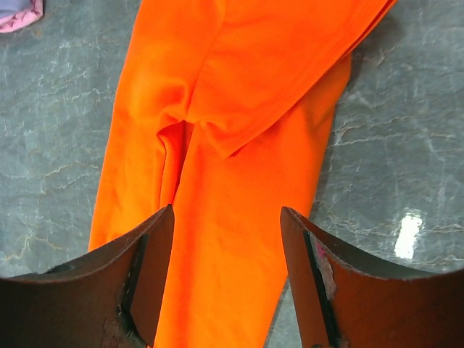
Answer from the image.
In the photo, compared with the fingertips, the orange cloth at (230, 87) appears higher.
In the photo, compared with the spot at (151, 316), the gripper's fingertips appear higher.
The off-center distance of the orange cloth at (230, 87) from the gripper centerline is 0.3 centimetres to the right.
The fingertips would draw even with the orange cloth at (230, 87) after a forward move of 9.8 centimetres.
